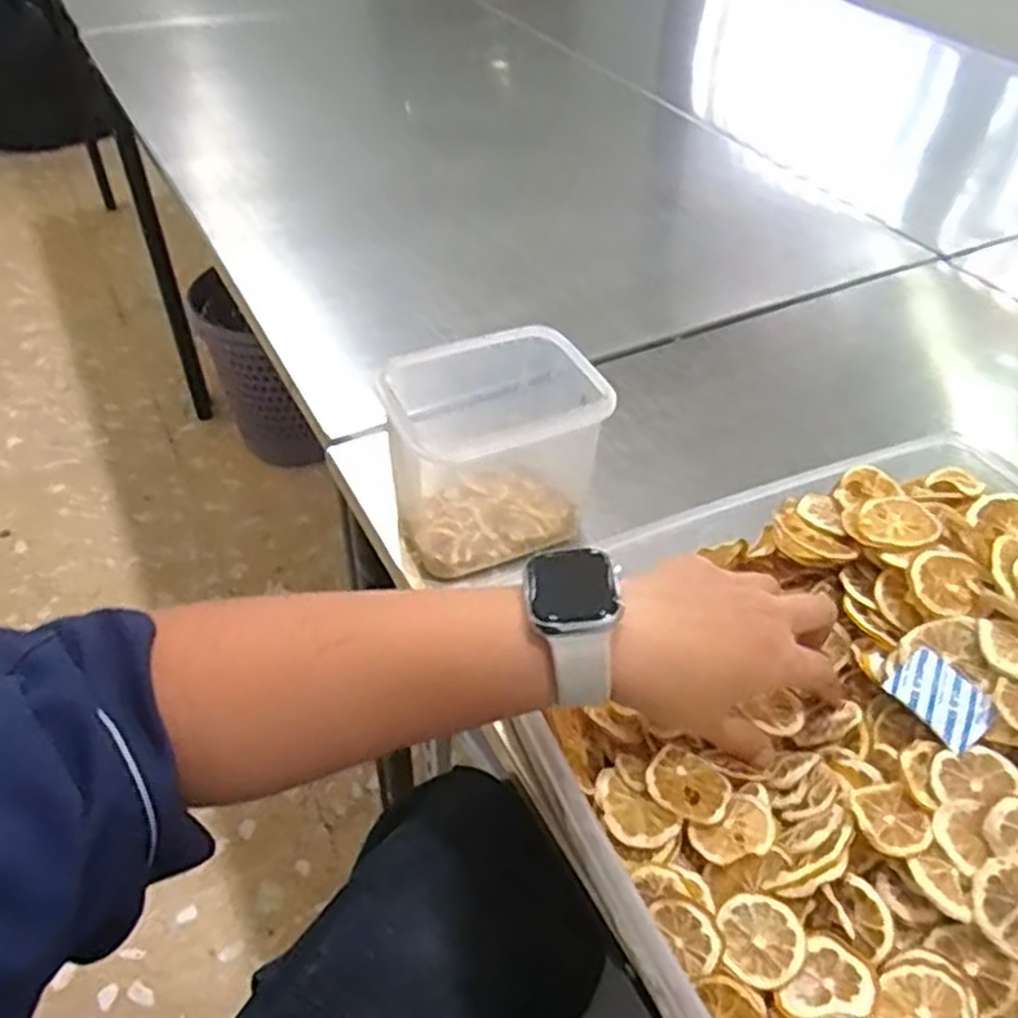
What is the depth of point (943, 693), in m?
0.394
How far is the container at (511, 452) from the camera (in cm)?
50.8
